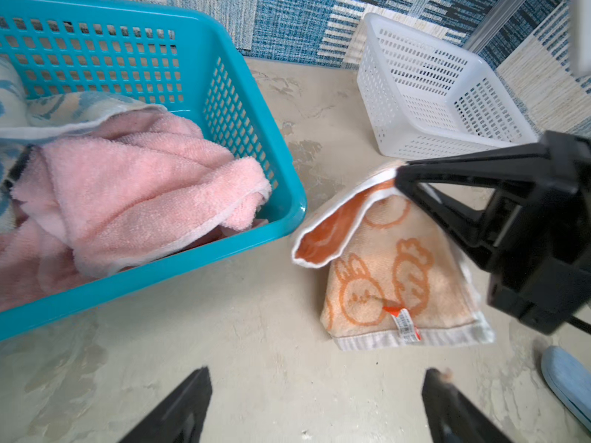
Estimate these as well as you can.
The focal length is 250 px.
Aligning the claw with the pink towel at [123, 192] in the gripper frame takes 6 in left and 1 in up.
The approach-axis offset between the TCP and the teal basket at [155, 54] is 10 in.
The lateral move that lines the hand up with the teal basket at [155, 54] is 7 in left.
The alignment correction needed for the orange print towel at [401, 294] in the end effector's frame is 3 in right and 3 in down.
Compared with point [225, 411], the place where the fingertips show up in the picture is higher.
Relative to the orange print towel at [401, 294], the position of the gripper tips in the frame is lower.
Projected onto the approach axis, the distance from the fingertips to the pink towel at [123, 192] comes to 5 in.
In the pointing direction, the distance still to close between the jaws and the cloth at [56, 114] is 7 in.
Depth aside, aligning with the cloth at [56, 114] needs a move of 9 in left and 2 in up.
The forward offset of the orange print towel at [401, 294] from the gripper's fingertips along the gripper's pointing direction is 4 in.
